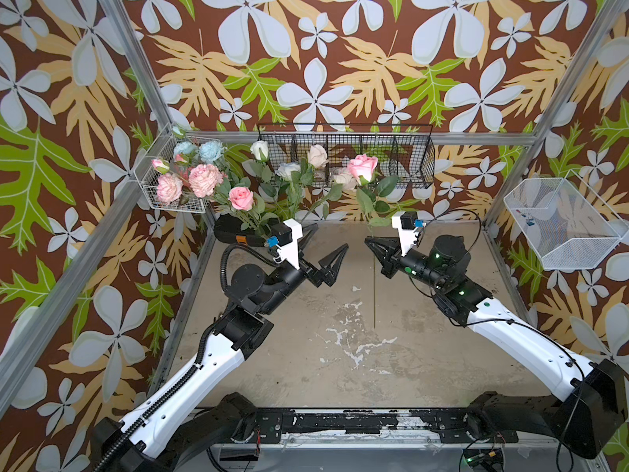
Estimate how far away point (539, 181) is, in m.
0.962
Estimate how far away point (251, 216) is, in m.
0.735
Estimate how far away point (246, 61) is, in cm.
79.3
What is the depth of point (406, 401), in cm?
81.5
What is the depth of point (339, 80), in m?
0.833
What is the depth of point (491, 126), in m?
0.944
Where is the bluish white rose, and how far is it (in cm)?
(284, 170), 81.6 cm
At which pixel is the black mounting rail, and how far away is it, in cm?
(262, 425), 75.5 cm
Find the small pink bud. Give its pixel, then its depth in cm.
(160, 165), 58.4 cm
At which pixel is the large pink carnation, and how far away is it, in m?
(204, 179), 0.624 m
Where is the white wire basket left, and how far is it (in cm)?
(178, 173), 63.4 cm
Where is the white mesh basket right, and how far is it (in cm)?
(567, 227), 83.4 cm
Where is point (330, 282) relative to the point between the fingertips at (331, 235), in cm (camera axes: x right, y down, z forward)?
0.0, 9.4, -4.2
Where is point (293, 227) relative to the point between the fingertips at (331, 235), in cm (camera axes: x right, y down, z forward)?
-6.5, -0.7, -9.4
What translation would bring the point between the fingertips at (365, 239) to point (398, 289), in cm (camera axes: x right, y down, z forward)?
7.1, 11.6, -3.3
